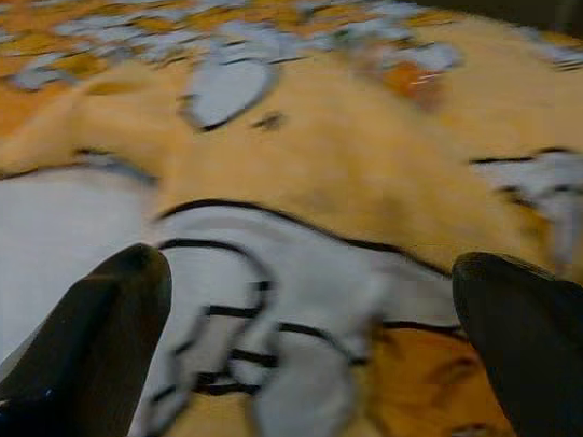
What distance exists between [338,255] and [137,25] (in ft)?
2.408

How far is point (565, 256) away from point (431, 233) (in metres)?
0.197

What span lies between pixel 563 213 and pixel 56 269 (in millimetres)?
435

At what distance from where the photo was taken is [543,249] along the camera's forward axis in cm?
39.4

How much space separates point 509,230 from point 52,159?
384 millimetres

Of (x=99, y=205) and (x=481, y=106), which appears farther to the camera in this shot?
(x=481, y=106)

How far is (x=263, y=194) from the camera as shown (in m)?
0.303

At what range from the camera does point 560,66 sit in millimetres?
585

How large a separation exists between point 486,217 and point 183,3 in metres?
0.920

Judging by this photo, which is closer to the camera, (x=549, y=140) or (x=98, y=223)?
(x=98, y=223)

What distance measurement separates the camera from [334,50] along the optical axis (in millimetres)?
605

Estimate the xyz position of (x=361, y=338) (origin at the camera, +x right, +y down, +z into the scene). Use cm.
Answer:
(5.0, 8.7, 31.5)

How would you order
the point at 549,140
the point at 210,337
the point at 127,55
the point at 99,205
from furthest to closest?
the point at 127,55
the point at 549,140
the point at 99,205
the point at 210,337

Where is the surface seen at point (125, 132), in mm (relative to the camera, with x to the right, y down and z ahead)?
(-137, -71, 357)

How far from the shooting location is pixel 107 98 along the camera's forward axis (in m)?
0.380

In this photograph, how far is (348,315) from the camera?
1.005 ft

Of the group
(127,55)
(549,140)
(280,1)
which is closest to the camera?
(549,140)

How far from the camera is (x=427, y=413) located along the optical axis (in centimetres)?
34.6

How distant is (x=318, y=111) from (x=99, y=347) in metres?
0.295

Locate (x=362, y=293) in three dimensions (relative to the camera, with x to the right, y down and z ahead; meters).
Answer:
(0.050, 0.053, 0.311)

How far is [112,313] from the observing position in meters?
0.071

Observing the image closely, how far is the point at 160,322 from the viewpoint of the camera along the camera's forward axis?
0.099m

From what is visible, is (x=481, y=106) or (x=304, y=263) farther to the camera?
(x=481, y=106)
